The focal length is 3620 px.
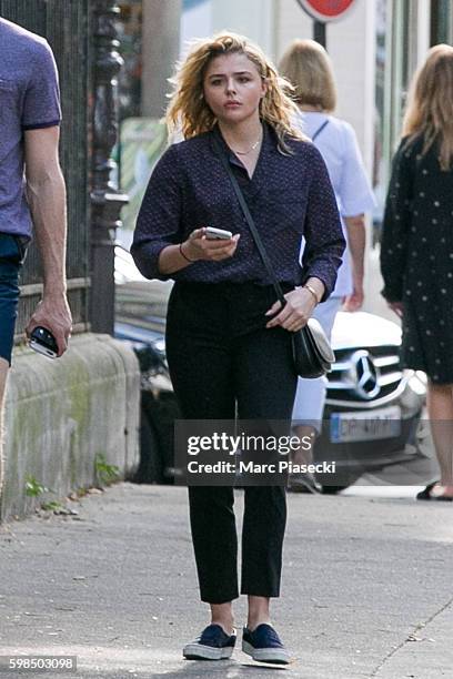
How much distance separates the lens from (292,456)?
57.1 ft

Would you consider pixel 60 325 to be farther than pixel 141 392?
No

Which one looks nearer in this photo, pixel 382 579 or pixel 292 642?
pixel 292 642

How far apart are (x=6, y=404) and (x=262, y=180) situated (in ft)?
12.5

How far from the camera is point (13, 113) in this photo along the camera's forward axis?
9157 mm

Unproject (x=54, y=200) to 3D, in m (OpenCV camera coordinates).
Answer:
(-0.45, -0.36, 9.39)

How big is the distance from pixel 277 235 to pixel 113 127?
7401 millimetres

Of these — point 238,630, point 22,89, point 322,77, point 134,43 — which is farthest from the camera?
point 134,43

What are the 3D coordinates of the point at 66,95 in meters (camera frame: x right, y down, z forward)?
(-0.73, -1.11, 16.48)

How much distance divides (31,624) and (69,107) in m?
6.12

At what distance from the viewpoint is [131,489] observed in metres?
17.0

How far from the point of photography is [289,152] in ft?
33.6

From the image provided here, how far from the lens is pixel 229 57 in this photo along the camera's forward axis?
10.2 m

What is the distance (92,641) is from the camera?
10307 millimetres

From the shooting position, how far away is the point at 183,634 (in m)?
10.7

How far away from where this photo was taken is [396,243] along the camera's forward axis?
54.4ft

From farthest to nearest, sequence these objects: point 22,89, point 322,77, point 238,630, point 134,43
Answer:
point 134,43 → point 322,77 → point 238,630 → point 22,89

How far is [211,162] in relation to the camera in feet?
33.3

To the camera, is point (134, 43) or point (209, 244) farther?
point (134, 43)

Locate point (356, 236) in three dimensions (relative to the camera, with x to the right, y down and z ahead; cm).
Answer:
(63, -50, 1757)

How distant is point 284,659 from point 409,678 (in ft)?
1.31

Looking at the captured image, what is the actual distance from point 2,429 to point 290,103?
1.63 m

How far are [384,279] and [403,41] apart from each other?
85.6 ft
